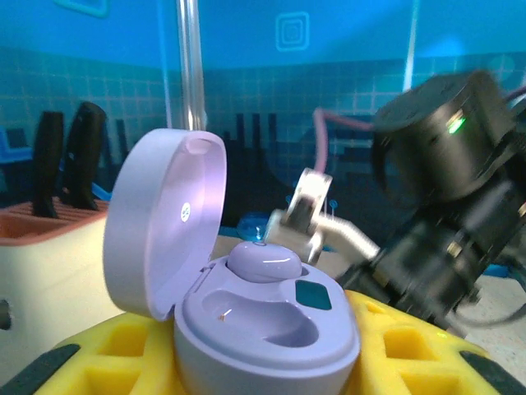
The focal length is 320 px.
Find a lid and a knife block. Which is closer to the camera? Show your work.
Lid: at (165, 210), depth ≈ 7.4 cm
Knife block: at (52, 276), depth ≈ 30.9 cm
Compare the depths: 7.4 < 30.9
Closer: lid
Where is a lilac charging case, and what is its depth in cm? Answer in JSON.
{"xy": [255, 339], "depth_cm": 5.6}
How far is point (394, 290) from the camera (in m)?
0.170
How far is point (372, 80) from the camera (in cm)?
66.5
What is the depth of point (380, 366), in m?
0.056
